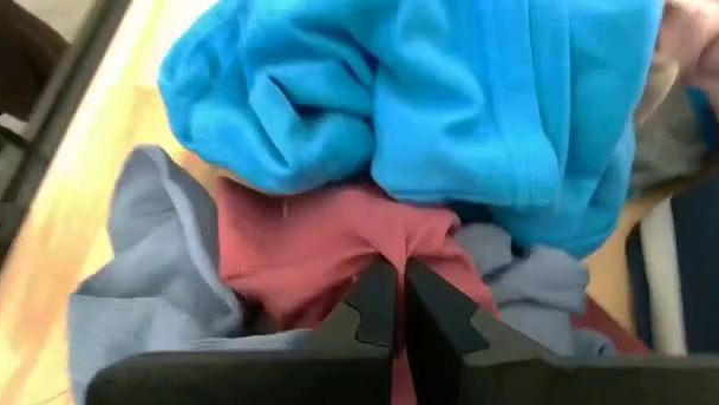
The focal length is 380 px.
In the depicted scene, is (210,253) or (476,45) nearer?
(476,45)

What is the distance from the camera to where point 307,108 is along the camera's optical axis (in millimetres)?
138

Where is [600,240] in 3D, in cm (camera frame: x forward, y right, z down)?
(16.2, 10.3, 1.6)

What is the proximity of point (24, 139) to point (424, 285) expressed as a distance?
0.216m

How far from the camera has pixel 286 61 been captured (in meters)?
0.133

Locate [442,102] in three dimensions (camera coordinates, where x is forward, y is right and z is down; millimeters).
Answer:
(128, 28, -34)

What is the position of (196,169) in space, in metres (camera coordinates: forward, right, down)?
(0.194, -0.083, -0.017)

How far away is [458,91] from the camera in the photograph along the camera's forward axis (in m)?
0.124

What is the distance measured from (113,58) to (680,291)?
329 mm

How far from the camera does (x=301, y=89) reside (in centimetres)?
13.3

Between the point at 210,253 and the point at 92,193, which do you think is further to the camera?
the point at 92,193

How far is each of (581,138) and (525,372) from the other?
0.393ft

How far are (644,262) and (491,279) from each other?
0.406ft

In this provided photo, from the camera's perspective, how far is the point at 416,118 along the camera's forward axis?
12.9 cm

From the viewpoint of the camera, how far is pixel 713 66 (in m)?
0.191

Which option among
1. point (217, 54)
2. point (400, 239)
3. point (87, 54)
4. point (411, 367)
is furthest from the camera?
point (87, 54)

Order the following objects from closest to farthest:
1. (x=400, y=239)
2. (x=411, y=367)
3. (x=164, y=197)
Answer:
(x=411, y=367)
(x=400, y=239)
(x=164, y=197)

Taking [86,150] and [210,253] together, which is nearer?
[210,253]

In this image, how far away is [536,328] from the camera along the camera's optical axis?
0.444ft

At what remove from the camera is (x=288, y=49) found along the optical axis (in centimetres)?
13.0

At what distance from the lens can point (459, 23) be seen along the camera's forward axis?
4.79 inches

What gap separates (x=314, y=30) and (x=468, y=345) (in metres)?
0.109
